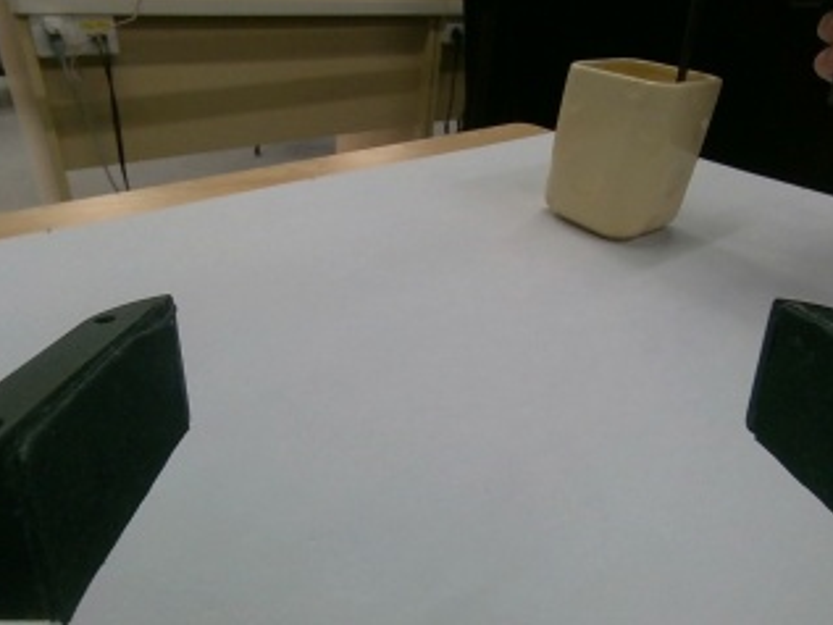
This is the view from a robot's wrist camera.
Which side of centre, left or right, is the only one the cup is present in?
(1) right (2) left

1

Which direction, right or left, would you tug the cup to get it farther from the middle of the image?
(1) left (2) right

2

